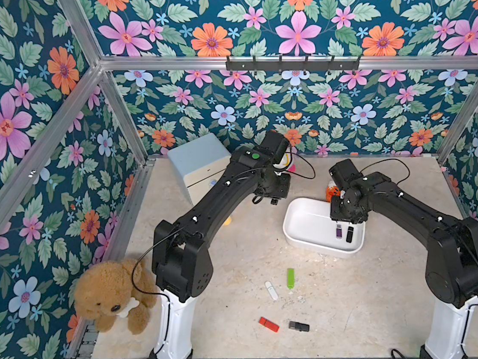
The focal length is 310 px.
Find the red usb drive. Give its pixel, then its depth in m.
(271, 326), 0.836 m
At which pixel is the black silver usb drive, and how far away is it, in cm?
(295, 325), 83.2 cm
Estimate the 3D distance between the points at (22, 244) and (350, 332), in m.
0.820
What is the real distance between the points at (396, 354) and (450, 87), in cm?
83.7
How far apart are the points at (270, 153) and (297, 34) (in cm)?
41.6
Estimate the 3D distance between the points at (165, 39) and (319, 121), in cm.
56.7
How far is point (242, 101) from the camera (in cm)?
108.0
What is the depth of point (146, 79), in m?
1.013
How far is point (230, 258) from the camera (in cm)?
96.1
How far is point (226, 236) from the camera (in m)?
1.010
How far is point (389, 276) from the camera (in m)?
0.930
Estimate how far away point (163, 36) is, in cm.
90.3
